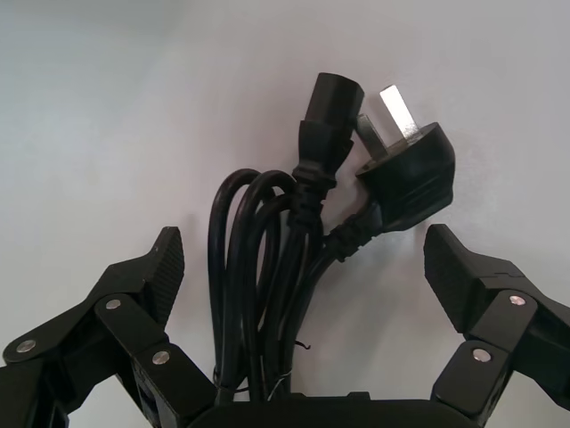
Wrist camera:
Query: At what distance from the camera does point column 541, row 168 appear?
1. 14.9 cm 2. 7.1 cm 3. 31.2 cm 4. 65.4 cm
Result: 1
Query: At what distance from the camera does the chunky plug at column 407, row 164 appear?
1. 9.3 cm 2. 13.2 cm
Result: 2
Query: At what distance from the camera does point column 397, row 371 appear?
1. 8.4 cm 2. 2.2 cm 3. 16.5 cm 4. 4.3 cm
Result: 3
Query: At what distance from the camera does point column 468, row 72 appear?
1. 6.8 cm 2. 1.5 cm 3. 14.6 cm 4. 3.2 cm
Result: 3
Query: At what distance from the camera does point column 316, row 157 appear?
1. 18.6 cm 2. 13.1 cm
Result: 2
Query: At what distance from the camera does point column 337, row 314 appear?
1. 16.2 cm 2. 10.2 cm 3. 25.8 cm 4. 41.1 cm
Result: 1
